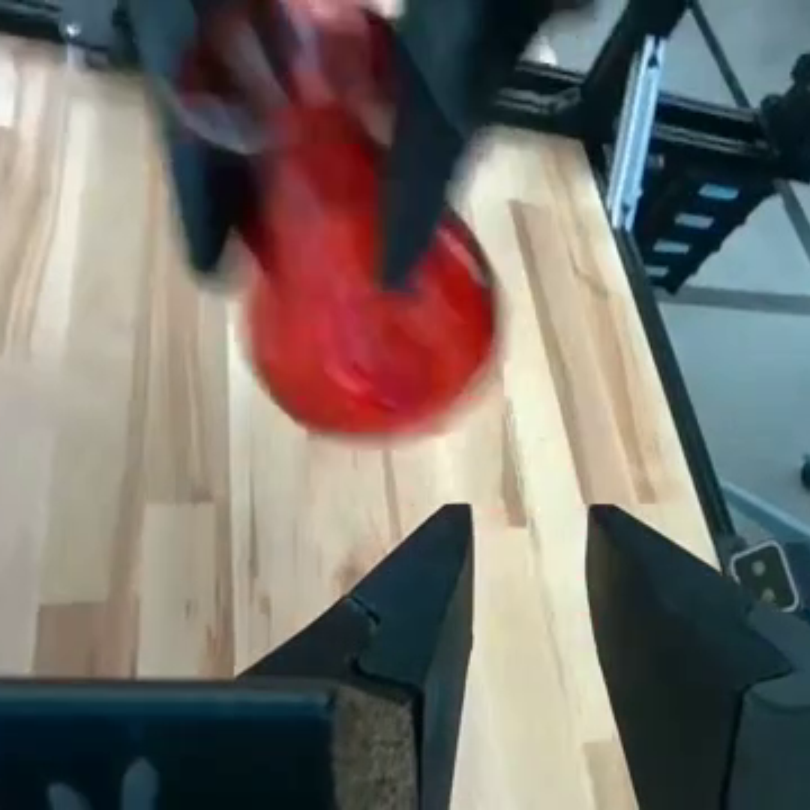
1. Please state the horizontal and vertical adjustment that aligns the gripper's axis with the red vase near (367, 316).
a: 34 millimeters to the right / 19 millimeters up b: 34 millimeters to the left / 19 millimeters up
b
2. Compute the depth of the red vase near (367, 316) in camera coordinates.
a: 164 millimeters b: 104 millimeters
a
